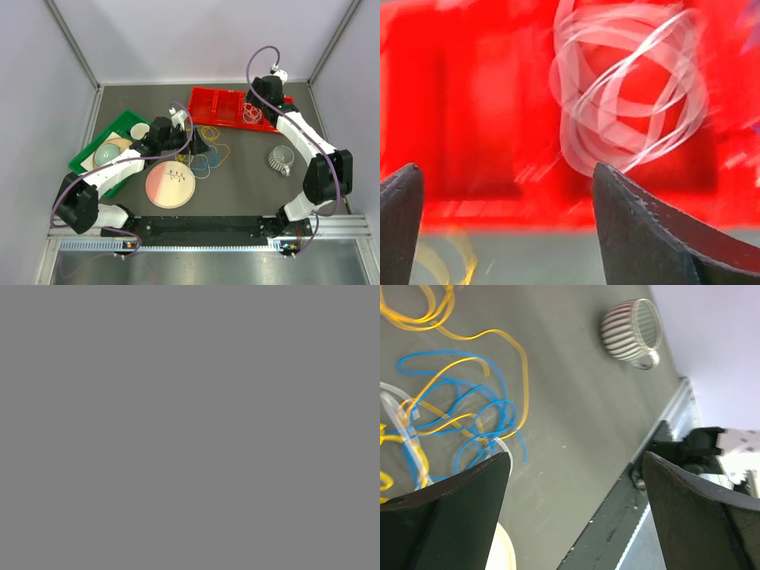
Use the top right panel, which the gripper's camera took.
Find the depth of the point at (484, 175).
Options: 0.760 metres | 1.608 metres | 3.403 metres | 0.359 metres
0.359 metres
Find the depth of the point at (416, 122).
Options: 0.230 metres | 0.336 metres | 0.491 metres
0.336 metres
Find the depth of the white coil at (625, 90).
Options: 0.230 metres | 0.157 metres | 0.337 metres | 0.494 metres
0.337 metres
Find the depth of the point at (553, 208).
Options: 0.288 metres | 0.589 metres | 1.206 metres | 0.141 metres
0.288 metres
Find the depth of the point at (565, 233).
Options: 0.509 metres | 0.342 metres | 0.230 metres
0.342 metres
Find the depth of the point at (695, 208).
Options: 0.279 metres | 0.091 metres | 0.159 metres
0.279 metres
